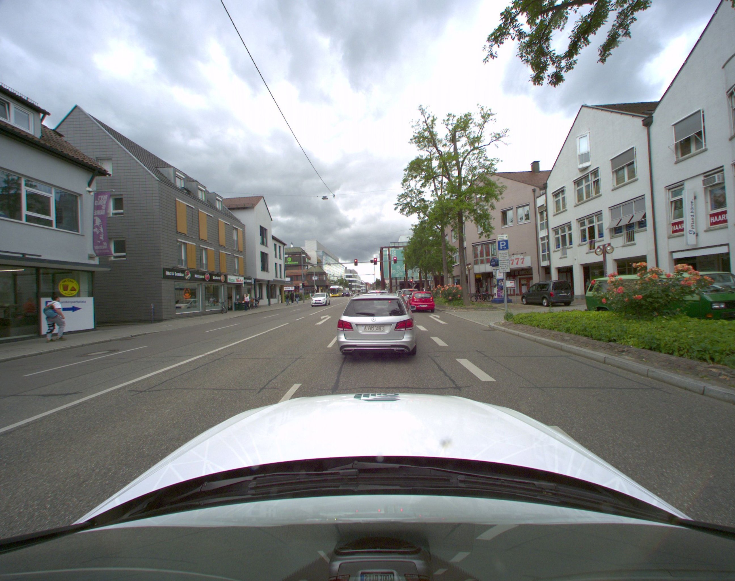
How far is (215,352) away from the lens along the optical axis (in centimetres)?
703

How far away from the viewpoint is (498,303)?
2367 cm

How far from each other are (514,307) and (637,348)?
15.5 metres

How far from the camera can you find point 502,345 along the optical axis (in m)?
7.38

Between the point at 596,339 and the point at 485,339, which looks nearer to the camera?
the point at 596,339

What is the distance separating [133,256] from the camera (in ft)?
57.7

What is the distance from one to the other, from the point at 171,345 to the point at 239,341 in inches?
83.0

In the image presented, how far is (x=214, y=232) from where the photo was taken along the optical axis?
2356 centimetres

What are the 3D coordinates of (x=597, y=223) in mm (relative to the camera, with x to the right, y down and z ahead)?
(17836, -5081, 21854)

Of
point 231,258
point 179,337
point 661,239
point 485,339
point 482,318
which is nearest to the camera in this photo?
point 485,339

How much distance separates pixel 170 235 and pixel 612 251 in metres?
29.4

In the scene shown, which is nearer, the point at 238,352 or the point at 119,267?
the point at 238,352

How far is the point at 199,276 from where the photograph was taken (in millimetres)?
21251

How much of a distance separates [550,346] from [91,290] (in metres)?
20.0

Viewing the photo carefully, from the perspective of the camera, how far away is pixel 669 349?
516 centimetres

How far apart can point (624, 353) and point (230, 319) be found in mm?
20225

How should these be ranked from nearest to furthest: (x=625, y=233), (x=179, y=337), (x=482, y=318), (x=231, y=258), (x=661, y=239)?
1. (x=179, y=337)
2. (x=482, y=318)
3. (x=661, y=239)
4. (x=625, y=233)
5. (x=231, y=258)

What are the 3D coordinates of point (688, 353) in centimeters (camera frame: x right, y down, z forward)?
(558, 114, 487)

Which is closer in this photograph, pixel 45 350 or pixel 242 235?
pixel 45 350

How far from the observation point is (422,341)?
8.07 m

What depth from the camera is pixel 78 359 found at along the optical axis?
24.0 feet

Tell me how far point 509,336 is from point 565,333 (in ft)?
5.17

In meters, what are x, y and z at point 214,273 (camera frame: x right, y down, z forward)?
(-13.44, -1.33, 23.39)
